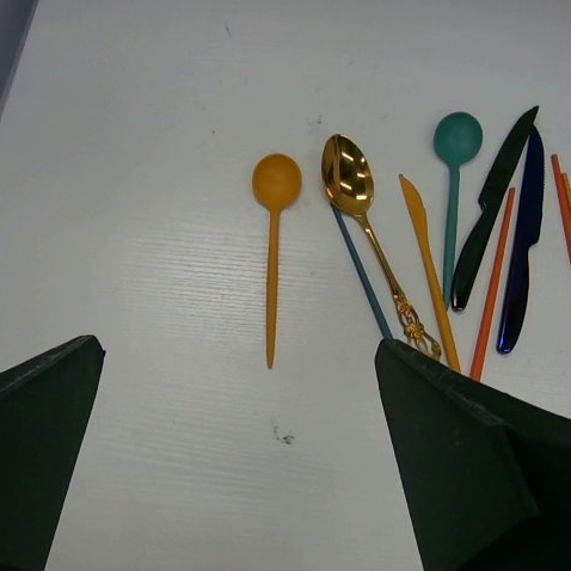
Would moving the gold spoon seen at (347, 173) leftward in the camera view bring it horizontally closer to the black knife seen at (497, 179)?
No.
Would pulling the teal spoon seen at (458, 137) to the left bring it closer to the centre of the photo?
Yes.
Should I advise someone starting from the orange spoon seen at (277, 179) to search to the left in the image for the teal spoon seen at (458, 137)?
No.
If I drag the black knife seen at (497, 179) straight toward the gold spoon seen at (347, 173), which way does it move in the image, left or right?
Left.
